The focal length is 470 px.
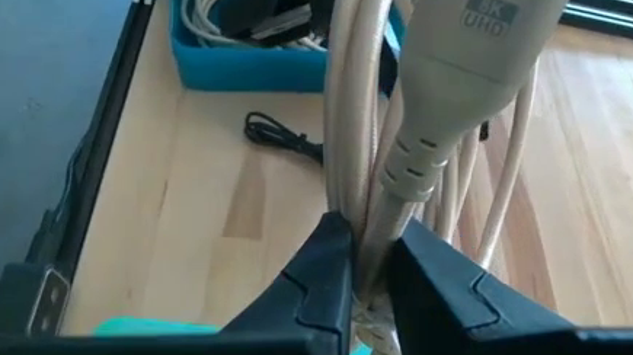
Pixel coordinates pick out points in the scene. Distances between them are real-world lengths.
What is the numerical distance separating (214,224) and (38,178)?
3.183 feet

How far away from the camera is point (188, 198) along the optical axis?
0.393 meters

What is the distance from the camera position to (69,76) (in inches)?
51.24

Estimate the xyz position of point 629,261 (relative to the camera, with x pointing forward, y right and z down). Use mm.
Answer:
(461, 311, 83)

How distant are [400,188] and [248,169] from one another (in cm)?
33.8

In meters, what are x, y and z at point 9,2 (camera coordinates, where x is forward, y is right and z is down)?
(1.384, -0.913, -0.522)

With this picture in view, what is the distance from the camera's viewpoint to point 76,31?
1.379 m

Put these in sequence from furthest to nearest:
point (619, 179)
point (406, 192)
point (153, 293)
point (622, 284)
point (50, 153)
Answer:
point (50, 153) → point (619, 179) → point (622, 284) → point (153, 293) → point (406, 192)

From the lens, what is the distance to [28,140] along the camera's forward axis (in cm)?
119.5

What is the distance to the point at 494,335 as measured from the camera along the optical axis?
2.27 inches

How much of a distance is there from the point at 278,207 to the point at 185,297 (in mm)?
104

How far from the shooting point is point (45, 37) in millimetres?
1350

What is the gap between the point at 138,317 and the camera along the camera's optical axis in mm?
341

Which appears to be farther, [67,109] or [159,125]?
[67,109]

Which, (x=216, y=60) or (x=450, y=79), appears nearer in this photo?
(x=450, y=79)

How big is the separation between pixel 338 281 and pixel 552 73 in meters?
0.596

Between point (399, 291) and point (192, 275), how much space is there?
30.1cm

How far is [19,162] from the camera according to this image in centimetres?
116.3

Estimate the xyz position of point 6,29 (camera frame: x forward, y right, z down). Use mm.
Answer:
(1335, -885, -422)

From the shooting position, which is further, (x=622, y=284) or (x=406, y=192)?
(x=622, y=284)

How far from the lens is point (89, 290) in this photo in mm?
344

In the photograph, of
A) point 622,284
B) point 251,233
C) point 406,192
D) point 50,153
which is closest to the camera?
point 406,192

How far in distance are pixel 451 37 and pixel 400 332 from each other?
5.5cm
